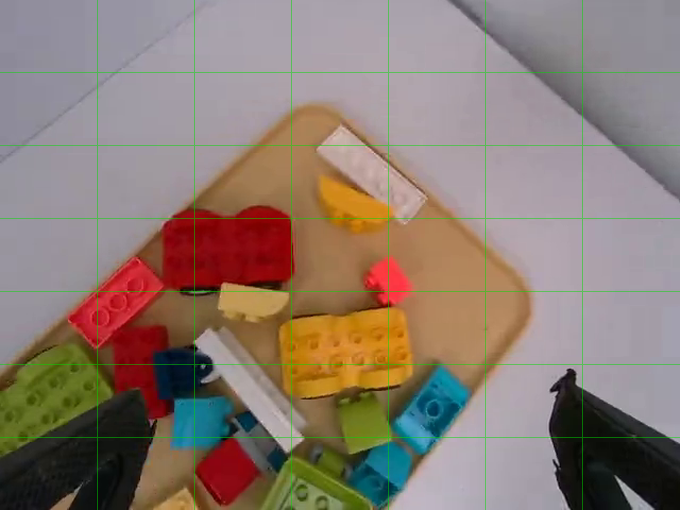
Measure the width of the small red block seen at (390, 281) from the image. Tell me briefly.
The small red block seen at (390, 281): about 0.029 meters.

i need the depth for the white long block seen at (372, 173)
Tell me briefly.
Looks like 0.348 meters.

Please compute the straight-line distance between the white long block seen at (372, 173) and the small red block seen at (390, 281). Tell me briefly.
Somewhere around 0.096 meters.

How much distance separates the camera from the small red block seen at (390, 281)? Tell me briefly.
About 0.313 meters from the camera.

